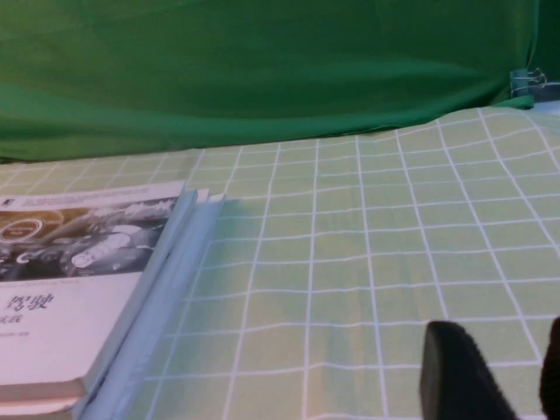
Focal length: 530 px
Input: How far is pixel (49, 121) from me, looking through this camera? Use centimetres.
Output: 62.1 centimetres
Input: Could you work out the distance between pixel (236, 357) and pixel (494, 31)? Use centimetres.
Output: 42.3 centimetres
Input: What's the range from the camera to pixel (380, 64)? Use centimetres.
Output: 55.9 centimetres
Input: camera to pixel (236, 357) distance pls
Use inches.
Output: 12.3 inches
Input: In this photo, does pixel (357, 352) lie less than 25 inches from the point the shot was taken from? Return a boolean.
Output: true
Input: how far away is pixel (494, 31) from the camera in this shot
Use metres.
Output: 0.531 metres
